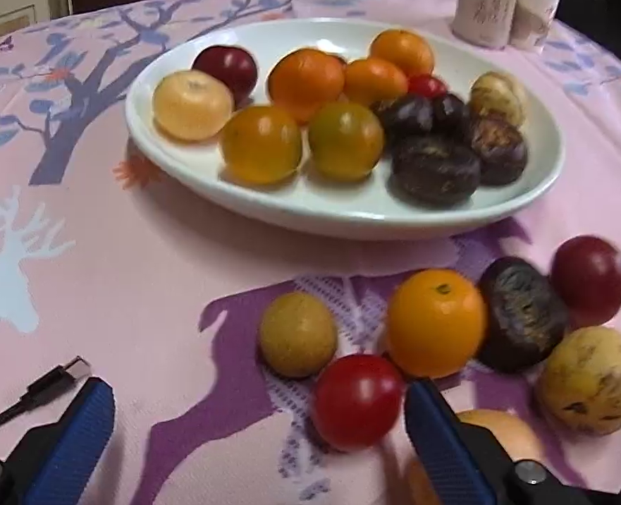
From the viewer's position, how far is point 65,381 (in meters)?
0.132

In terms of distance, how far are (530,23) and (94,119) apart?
465 mm

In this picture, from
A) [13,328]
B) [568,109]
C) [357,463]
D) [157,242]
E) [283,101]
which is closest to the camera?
[357,463]

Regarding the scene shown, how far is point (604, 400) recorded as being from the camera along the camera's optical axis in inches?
4.51

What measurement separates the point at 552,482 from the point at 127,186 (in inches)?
8.76

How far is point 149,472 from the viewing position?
11.9 centimetres

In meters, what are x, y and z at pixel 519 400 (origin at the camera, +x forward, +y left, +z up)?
(0.145, -0.081, -0.055)

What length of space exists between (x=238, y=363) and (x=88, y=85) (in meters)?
0.278

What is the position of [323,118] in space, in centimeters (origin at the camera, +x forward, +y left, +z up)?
(19.3, -0.7, 6.1)

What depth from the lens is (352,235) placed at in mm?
166

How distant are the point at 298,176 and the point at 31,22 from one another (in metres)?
1.074

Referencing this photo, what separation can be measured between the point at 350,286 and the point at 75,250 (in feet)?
0.417

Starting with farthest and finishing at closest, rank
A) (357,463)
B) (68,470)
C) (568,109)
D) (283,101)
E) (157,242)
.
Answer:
(568,109)
(283,101)
(157,242)
(357,463)
(68,470)

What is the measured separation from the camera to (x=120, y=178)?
21.8cm

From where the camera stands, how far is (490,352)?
5.90 inches

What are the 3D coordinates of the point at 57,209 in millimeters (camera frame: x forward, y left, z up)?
(201, 133, 24)

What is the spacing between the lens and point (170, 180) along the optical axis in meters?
0.218

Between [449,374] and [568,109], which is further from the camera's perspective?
[568,109]

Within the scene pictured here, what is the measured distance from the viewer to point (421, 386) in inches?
4.32

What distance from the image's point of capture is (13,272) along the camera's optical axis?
169 mm

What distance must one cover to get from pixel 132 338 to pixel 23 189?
0.134 metres

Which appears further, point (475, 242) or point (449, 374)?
point (475, 242)

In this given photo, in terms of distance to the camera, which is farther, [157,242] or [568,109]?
[568,109]
